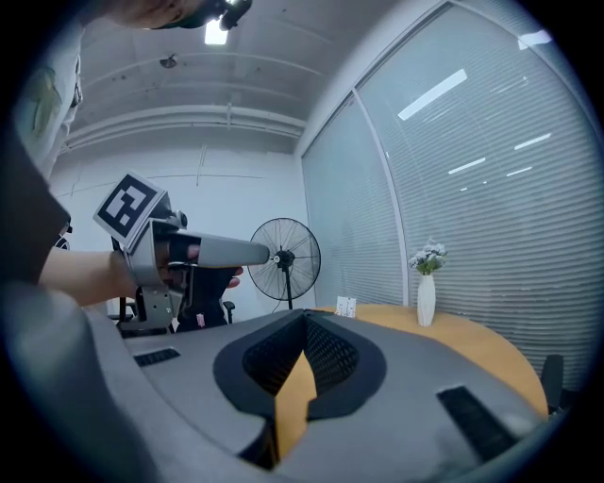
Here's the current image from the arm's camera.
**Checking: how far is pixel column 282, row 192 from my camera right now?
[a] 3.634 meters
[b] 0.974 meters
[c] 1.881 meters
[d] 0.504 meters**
c

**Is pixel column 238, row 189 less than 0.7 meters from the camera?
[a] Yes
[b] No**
b

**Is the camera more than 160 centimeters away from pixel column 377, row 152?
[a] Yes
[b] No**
b

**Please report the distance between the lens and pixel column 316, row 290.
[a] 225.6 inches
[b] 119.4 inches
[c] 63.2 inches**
c

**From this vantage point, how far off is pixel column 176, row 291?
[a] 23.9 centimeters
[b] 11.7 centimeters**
b

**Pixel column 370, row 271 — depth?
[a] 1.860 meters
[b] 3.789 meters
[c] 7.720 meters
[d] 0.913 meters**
d

